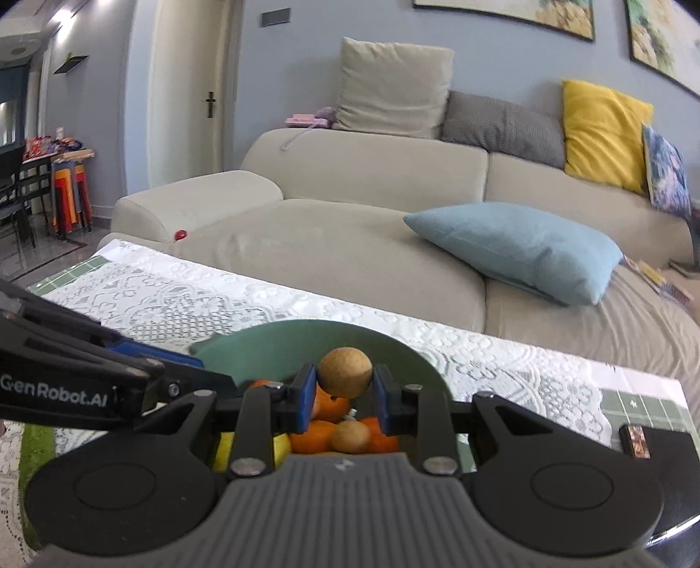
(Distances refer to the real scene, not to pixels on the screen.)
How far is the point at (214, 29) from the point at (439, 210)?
Roughly 2941mm.
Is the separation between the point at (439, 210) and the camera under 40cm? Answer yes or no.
no
